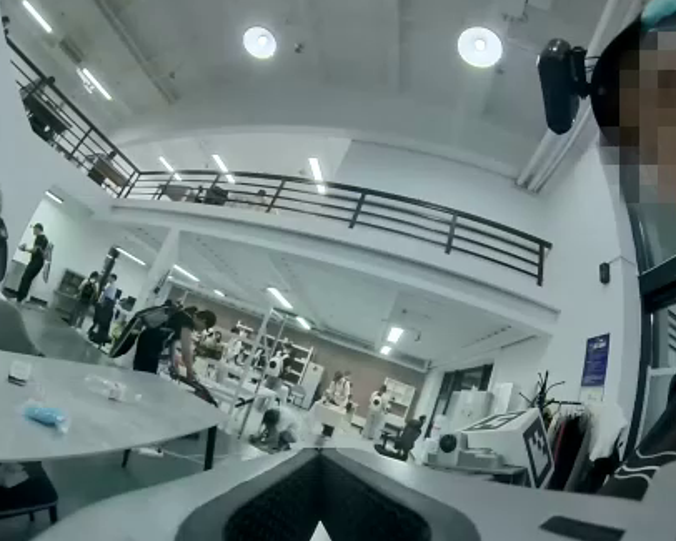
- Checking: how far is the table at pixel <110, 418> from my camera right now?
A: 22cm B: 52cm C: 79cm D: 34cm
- B
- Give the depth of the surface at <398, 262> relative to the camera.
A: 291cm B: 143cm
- A
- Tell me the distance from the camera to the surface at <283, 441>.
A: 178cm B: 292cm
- B
